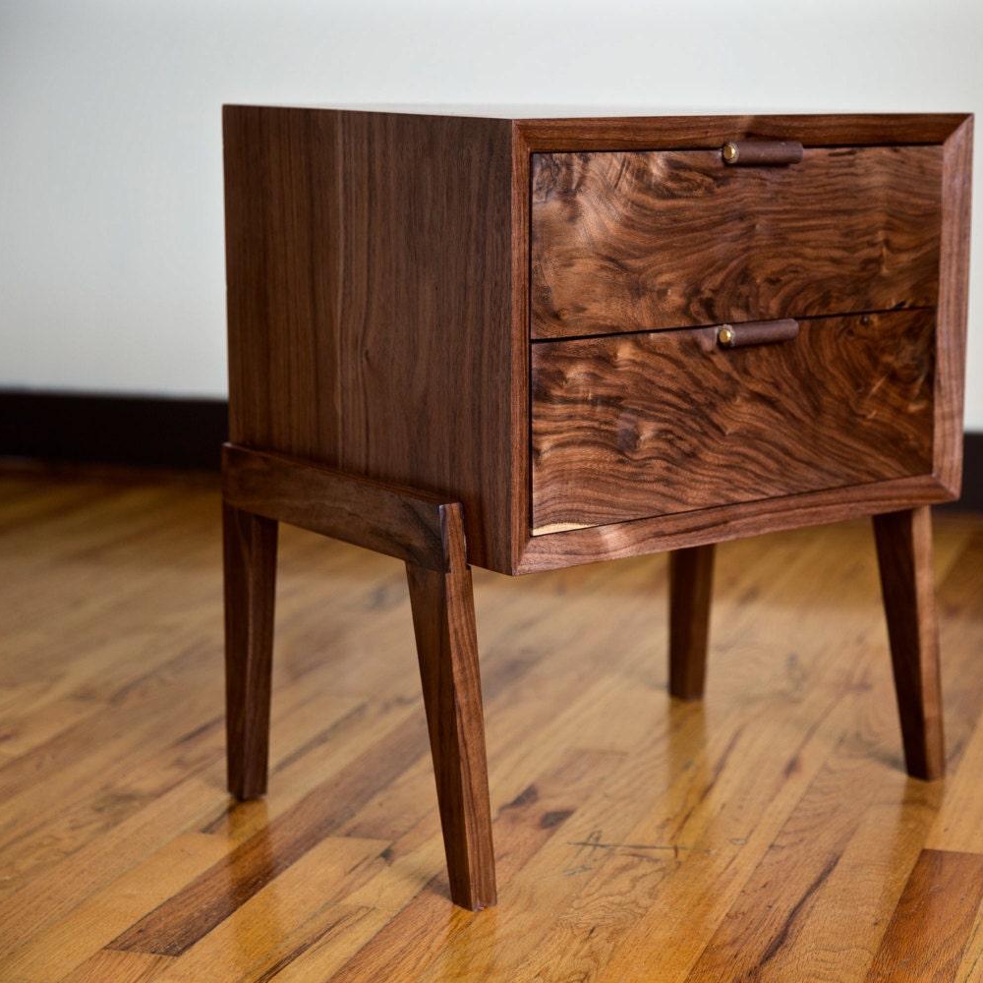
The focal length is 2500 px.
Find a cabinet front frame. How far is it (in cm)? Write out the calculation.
Pixel: (767, 507)
Endpoints: (542, 569), (944, 114)
Apparent size = √((944 - 542)² + (569 - 114)²) = 607 px
Actual size ≈ 48.0 cm
Depth = focal length · actual size / apparent size = 2500 · 48.0 / 607 = 197.7 cm
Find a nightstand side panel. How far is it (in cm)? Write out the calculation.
Pixel: (430, 316)
Endpoints: (412, 117), (478, 563)
Apparent size = √((478 - 412)² + (563 - 117)²) = 451 px
Actual size ≈ 34.1 cm
Depth = focal length · actual size / apparent size = 2500 · 34.1 / 451 = 189.0 cm
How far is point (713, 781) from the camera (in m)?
2.220
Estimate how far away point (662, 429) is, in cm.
193.2
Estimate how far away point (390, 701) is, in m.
2.426
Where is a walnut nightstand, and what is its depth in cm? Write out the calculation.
Pixel: (584, 372)
Endpoints: (230, 431), (961, 313)
Apparent size = √((961 - 230)² + (431 - 313)²) = 740 px
Actual size ≈ 57.9 cm
Depth = focal length · actual size / apparent size = 2500 · 57.9 / 740 = 195.6 cm
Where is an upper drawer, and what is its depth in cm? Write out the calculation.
Pixel: (728, 236)
Endpoints: (531, 251), (938, 224)
Apparent size = √((938 - 531)² + (251 - 224)²) = 408 px
Actual size ≈ 31.6 cm
Depth = focal length · actual size / apparent size = 2500 · 31.6 / 408 = 193.6 cm
